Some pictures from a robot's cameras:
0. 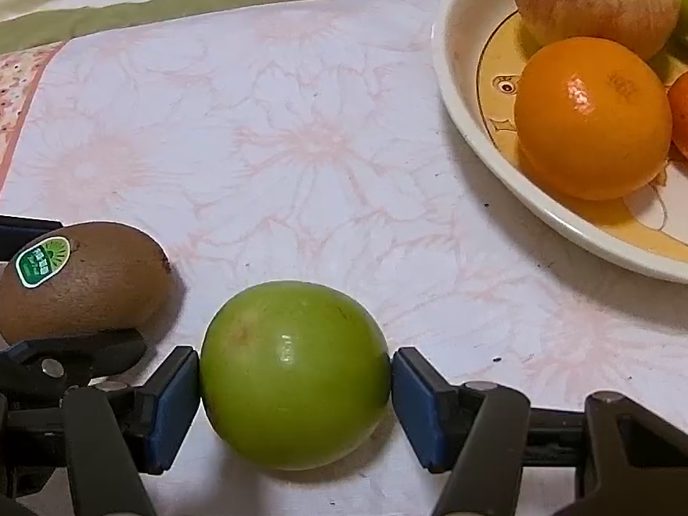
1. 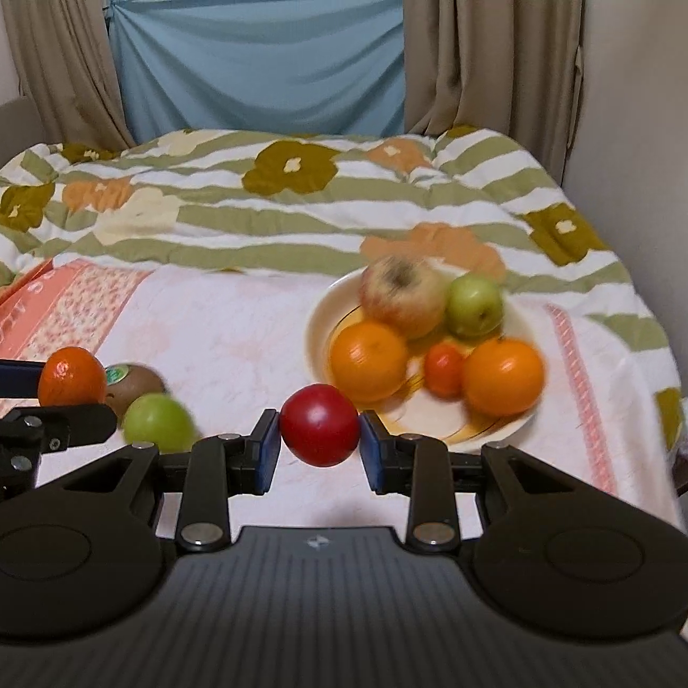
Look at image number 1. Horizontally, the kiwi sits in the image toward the left.
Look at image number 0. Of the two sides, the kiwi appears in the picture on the left.
